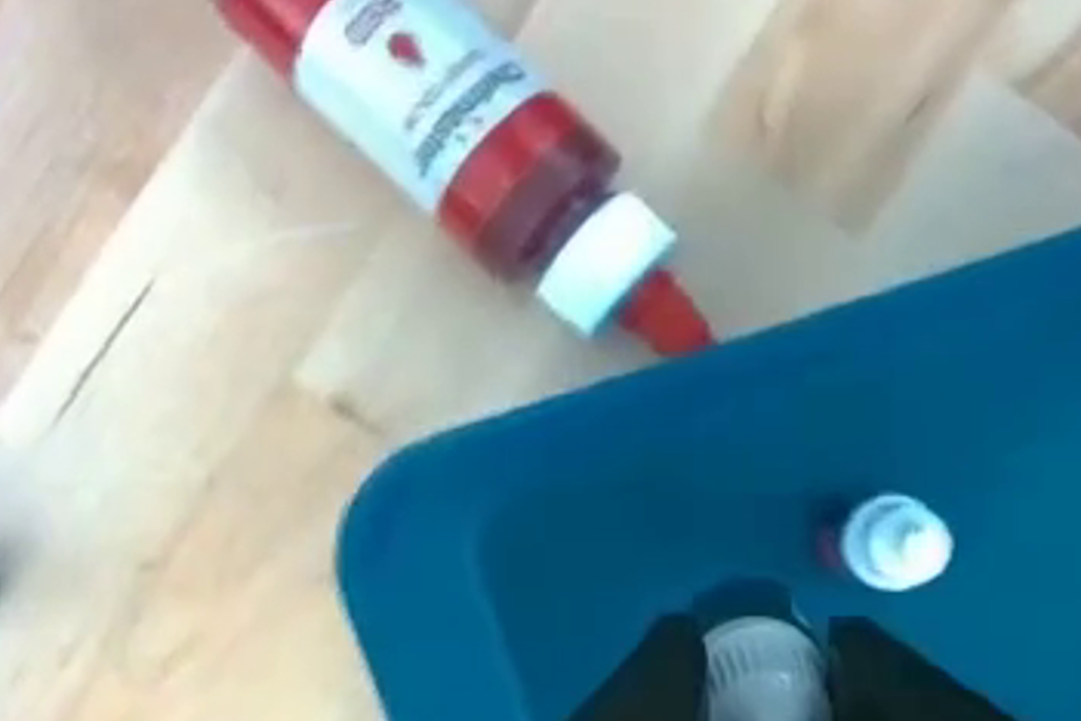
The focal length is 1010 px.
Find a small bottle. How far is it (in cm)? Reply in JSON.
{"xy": [423, 87], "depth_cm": 18.0}
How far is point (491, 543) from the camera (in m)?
0.214
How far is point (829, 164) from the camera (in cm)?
22.0
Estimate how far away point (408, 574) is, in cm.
18.2
